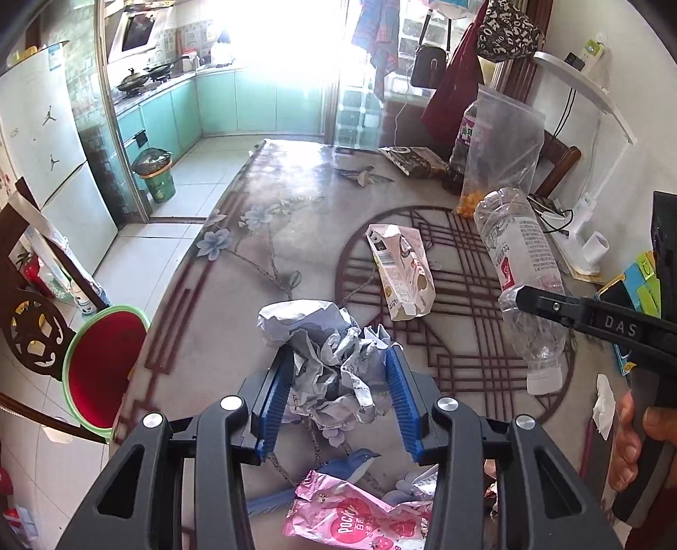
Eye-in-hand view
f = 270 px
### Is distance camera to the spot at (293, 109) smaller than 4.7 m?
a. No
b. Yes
b

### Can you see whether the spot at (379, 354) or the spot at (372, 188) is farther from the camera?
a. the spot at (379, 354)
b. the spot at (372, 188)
b

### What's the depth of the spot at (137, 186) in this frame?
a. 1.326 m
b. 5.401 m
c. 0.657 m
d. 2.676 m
a

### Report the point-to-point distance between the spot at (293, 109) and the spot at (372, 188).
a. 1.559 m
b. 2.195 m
b

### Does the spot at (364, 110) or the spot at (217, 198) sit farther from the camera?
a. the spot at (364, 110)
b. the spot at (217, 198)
b

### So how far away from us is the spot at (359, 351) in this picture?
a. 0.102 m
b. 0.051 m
a

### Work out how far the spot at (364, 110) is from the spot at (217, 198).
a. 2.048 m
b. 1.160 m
b

